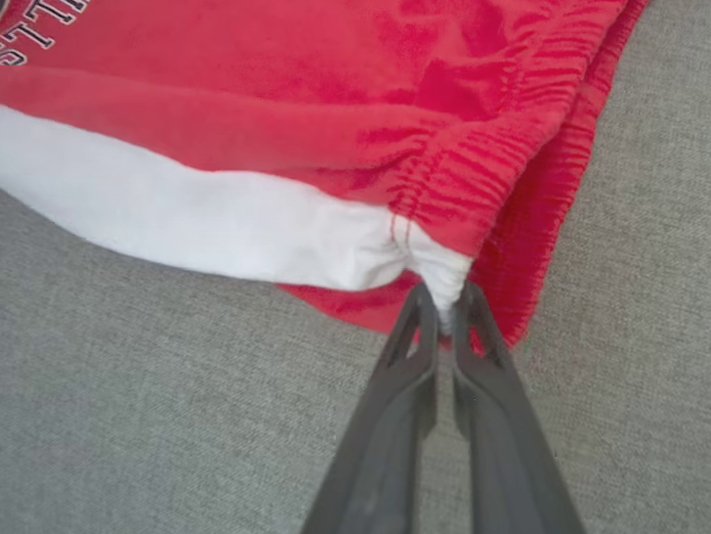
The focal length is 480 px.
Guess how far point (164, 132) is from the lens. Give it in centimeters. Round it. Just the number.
15
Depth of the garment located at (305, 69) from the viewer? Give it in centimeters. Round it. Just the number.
15
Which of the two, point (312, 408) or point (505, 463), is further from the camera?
point (312, 408)
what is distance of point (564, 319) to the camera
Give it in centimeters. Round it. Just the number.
12
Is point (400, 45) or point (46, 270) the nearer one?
point (400, 45)
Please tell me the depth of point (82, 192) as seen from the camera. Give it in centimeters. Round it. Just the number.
15
